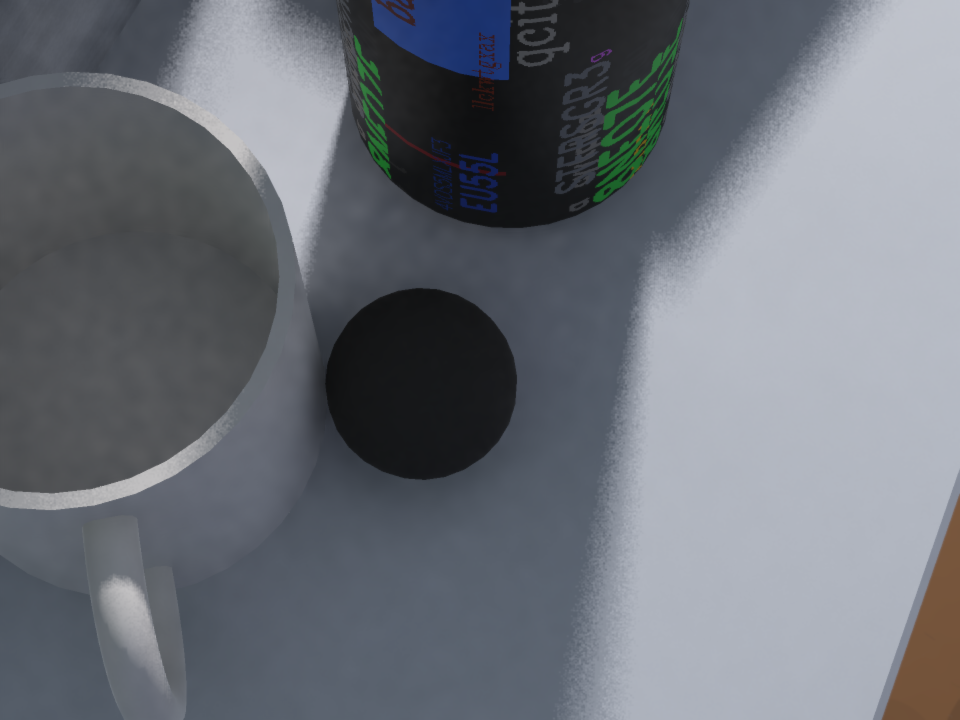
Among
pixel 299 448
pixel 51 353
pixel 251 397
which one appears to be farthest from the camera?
pixel 51 353

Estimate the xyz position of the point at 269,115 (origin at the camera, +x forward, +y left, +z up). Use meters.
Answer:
(0.445, 0.048, 0.056)

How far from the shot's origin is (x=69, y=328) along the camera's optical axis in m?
0.424

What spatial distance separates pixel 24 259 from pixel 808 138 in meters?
0.178

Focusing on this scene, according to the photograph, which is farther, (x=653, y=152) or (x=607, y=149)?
(x=653, y=152)

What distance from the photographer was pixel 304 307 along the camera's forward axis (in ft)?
1.211

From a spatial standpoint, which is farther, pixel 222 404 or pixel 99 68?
pixel 99 68

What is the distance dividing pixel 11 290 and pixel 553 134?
128mm

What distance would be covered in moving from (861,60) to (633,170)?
0.209 feet

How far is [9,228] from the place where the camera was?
40.9cm

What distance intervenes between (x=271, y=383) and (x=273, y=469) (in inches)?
1.51

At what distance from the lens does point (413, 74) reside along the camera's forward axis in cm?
37.1

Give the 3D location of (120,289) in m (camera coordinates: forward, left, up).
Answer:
(0.427, 0.079, 0.016)

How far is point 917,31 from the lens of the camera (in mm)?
451

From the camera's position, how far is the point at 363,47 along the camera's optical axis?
1.249 feet

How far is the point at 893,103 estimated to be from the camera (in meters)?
0.445

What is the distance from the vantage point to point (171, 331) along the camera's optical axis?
424mm
